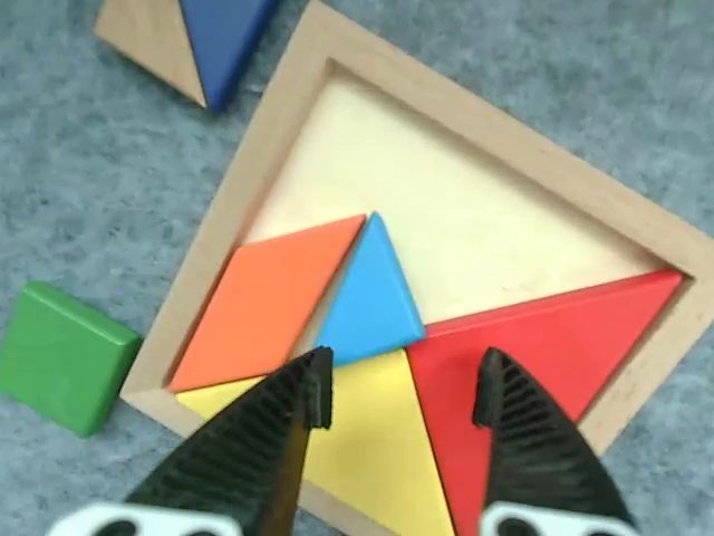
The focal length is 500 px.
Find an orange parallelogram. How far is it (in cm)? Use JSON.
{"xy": [268, 295], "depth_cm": 13.3}
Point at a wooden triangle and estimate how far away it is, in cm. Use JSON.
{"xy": [151, 35], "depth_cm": 12.3}
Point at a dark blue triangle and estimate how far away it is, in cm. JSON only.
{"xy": [230, 39], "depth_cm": 12.1}
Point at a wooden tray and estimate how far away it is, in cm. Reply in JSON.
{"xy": [268, 144], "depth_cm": 12.5}
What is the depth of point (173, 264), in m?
0.145
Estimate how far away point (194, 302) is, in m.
0.137
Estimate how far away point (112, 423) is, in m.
0.160
